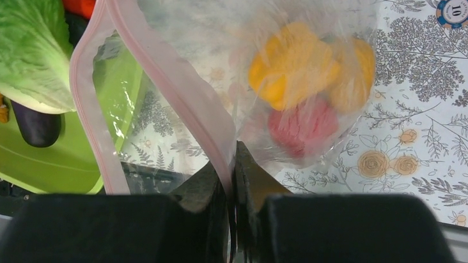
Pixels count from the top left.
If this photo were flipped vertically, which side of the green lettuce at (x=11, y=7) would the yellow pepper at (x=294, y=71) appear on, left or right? Right
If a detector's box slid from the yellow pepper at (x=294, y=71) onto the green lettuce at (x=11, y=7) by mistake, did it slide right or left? Left
